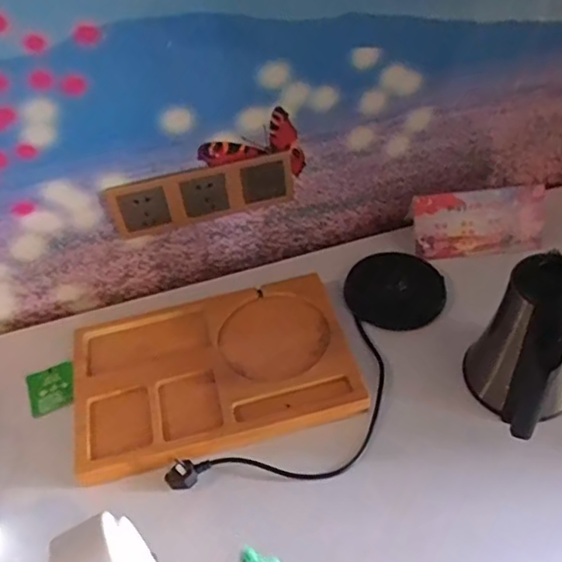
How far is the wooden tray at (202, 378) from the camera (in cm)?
75.0
